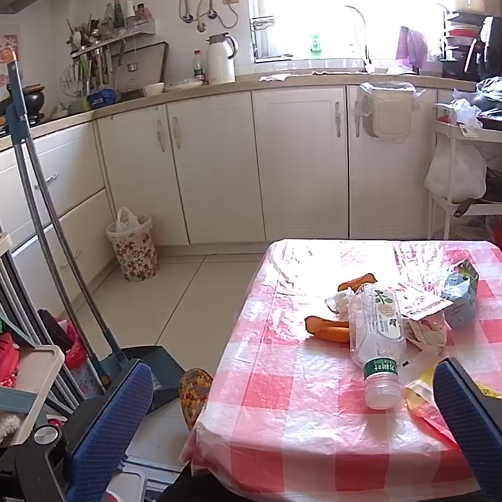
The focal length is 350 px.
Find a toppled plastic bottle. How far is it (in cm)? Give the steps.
Pixel: (377, 329)
Edges: (350, 348), (404, 345)
Size in pixels = √((404 - 350)² + (348 - 345)²) = 54 px
Real size ≈ 6.5 cm
Distance = focal length × real size / size in pixels = 350 × 6.5 / 54 = 42.1 cm
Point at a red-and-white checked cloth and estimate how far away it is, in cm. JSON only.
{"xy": [285, 429], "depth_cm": 34.8}
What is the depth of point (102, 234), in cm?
146.9
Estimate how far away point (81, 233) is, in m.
1.31
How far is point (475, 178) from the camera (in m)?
1.08
